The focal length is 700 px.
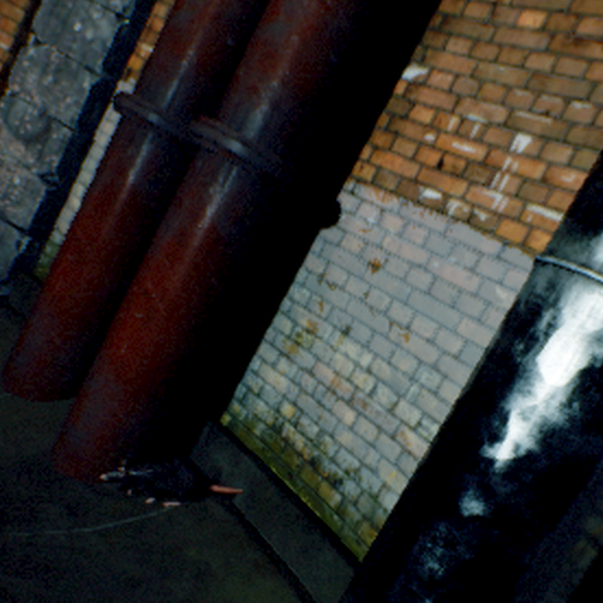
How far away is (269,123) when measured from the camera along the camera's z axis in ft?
11.3

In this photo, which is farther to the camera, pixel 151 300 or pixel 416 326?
pixel 151 300

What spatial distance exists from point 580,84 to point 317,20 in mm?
1201

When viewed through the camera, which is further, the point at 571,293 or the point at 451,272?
the point at 451,272

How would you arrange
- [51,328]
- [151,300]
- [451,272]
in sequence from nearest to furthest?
[451,272] → [151,300] → [51,328]

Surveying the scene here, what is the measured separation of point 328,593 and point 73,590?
1038 mm

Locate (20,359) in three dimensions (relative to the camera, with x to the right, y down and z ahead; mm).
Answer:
(-1573, 363, 4184)

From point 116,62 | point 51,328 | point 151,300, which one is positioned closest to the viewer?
point 151,300

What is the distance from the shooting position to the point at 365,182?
3.80 m

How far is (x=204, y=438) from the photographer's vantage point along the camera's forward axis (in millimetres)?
3876

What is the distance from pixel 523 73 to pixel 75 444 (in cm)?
279

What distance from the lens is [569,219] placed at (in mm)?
2002

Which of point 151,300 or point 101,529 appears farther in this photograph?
point 151,300

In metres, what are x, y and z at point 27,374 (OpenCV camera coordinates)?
(-1.54, 0.45, 4.17)

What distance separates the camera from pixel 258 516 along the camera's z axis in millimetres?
3402

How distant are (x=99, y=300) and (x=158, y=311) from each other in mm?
778

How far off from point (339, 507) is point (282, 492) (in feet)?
1.05

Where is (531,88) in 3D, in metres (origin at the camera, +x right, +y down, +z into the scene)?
(1.05, -0.94, 3.24)

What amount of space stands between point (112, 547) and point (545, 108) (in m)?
2.74

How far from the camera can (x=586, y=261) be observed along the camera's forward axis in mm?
1853

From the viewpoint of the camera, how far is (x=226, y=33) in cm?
404

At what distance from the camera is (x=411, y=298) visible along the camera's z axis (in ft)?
10.9

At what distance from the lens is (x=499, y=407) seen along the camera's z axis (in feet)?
6.18
